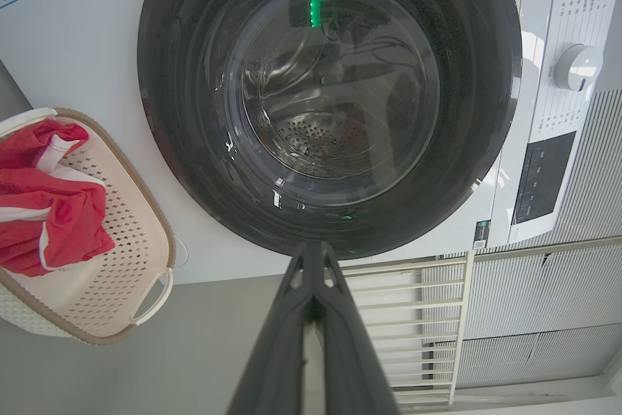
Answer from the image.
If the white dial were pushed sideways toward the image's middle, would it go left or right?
left
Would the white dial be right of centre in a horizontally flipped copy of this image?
no
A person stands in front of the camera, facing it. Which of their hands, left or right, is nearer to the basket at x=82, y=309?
right
